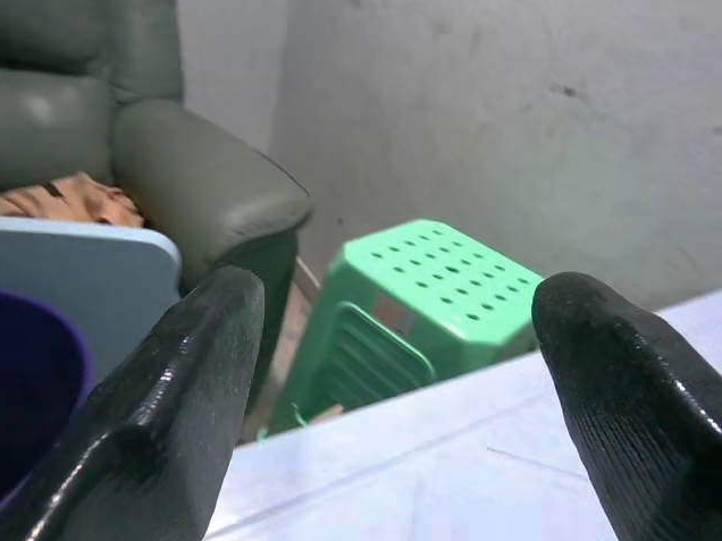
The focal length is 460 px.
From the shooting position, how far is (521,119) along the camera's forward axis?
79.2 cm

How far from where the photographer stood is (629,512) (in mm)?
70

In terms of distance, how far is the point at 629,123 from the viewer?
0.659 metres

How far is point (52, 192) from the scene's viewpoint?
833mm

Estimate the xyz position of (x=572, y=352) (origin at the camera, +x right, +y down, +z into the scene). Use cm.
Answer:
(3.9, 1.5, 8.4)

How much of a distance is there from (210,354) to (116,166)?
1027 mm

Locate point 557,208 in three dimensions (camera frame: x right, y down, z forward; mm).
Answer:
(330, -105, 767)

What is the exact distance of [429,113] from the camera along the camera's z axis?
3.045ft

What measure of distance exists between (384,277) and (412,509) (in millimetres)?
458

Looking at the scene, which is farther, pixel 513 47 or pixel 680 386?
pixel 513 47

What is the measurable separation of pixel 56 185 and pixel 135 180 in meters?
0.140

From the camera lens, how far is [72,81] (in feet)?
2.987

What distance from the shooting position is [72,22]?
2.855 feet

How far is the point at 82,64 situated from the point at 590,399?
1.116 meters

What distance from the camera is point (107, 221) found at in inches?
30.95

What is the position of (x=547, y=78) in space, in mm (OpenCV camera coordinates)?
(309, -318, 753)

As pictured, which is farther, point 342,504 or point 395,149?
point 395,149

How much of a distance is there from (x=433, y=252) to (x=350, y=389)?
23.9cm

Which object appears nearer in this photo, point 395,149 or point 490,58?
point 490,58

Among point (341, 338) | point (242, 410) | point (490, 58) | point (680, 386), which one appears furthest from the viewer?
point (490, 58)

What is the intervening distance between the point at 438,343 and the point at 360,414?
1.263 feet

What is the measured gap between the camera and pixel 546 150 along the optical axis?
0.769m

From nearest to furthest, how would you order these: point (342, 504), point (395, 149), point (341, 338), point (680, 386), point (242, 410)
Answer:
1. point (680, 386)
2. point (242, 410)
3. point (342, 504)
4. point (341, 338)
5. point (395, 149)
